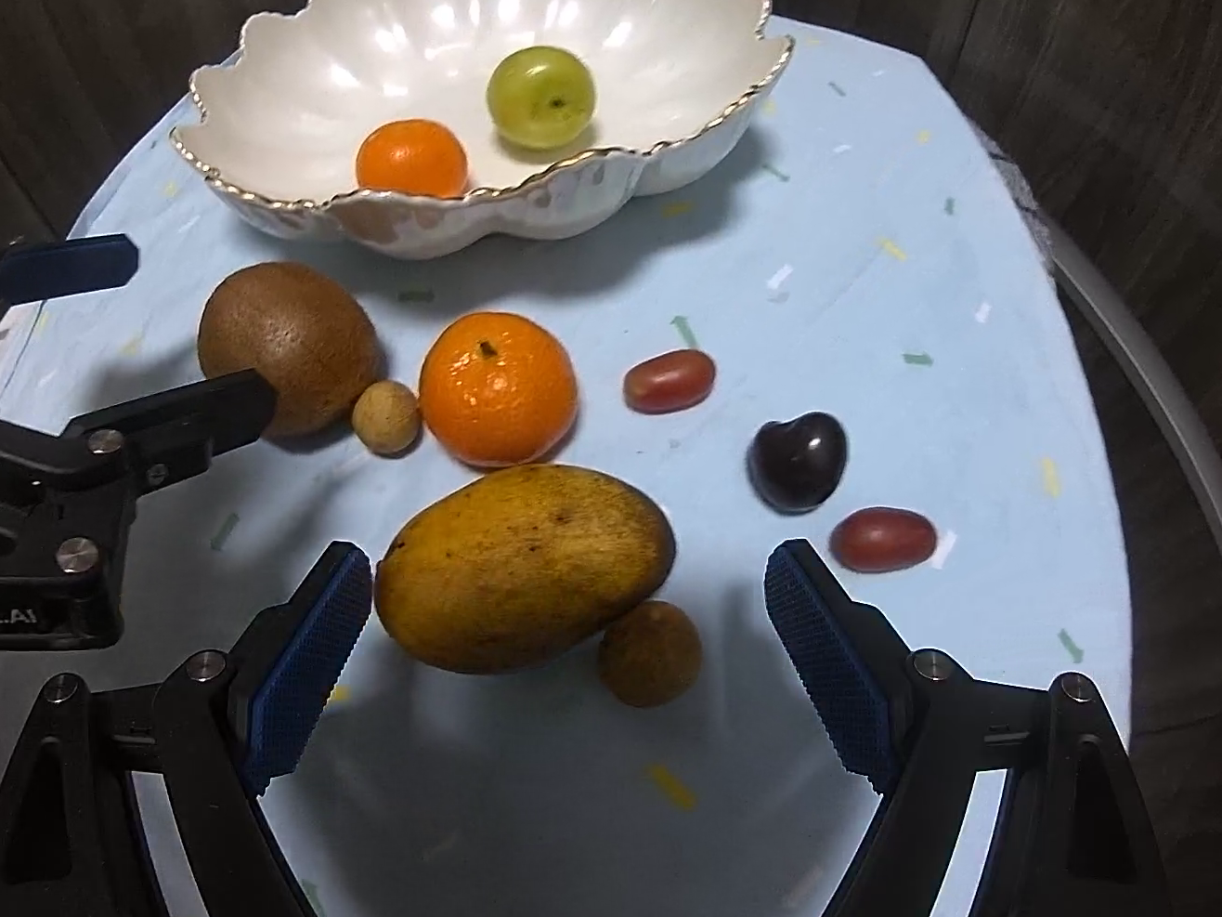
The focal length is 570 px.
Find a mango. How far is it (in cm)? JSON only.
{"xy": [525, 560], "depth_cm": 12.6}
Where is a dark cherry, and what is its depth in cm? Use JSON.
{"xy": [799, 460], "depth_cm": 14.7}
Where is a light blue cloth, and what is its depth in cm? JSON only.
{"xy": [855, 267], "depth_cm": 21.0}
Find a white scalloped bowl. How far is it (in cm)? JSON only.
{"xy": [680, 57], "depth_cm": 26.6}
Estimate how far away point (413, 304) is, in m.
0.211
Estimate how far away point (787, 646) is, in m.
0.097
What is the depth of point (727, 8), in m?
0.238
